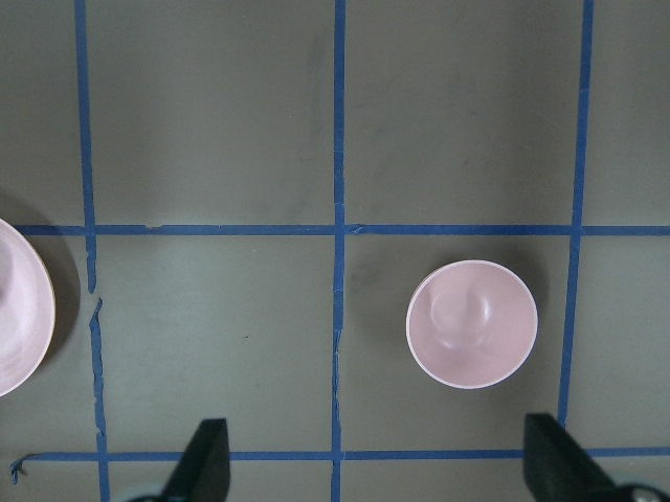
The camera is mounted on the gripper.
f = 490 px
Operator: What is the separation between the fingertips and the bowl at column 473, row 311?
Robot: 35 centimeters
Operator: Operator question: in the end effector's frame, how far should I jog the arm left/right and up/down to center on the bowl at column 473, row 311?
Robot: right by 12 centimeters, down by 4 centimeters
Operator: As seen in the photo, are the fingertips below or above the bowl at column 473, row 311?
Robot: below
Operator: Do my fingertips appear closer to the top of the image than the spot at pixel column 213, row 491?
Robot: yes
